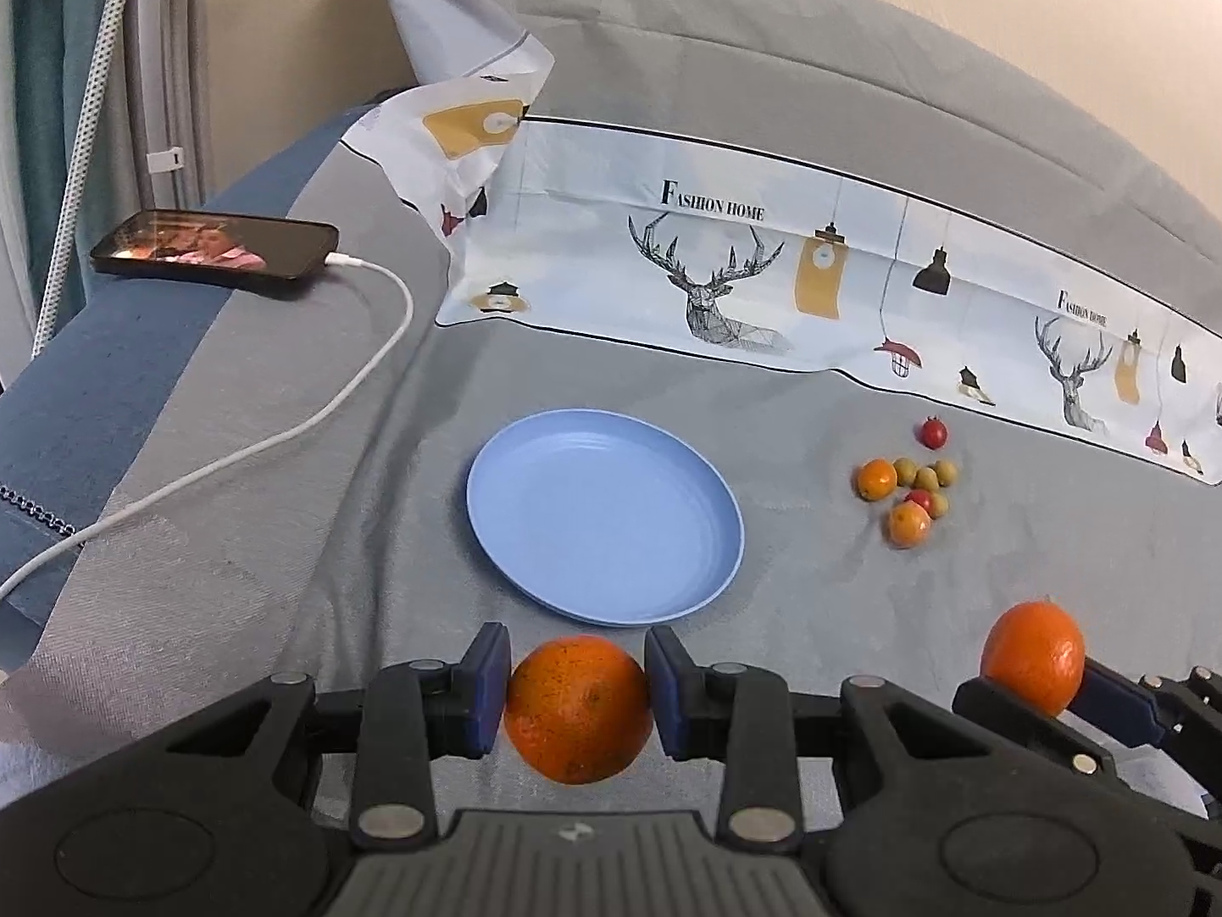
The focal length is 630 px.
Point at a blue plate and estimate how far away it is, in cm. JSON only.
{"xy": [608, 519], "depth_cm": 45.0}
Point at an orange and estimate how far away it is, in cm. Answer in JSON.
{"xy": [576, 714], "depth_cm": 12.6}
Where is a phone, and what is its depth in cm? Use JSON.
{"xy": [265, 255], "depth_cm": 32.0}
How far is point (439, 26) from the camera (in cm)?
53.4
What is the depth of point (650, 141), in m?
0.634
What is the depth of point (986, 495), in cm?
56.5
